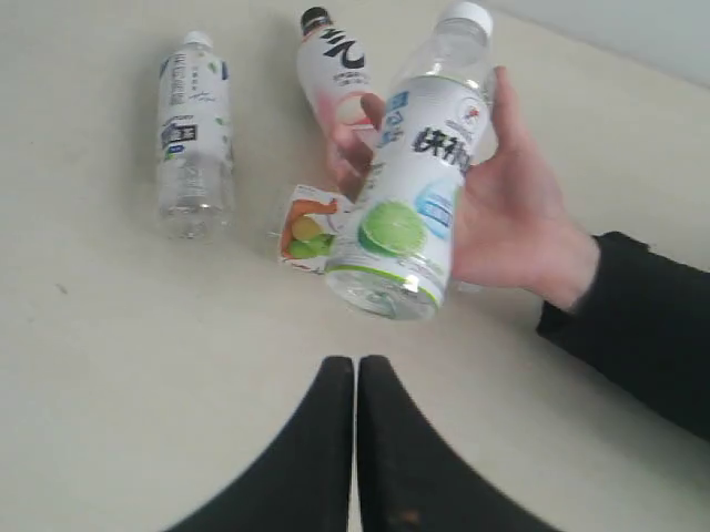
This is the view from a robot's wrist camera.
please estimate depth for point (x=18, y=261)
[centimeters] ~46.0 centimeters.
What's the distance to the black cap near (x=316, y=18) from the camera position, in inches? ~21.3 inches.
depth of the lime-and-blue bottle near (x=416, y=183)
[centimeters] ~26.6 centimeters.
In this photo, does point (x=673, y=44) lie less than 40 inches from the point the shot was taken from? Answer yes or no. Yes.
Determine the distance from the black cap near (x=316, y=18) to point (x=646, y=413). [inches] ~18.1 inches.
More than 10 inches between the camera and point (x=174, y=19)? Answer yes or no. Yes.
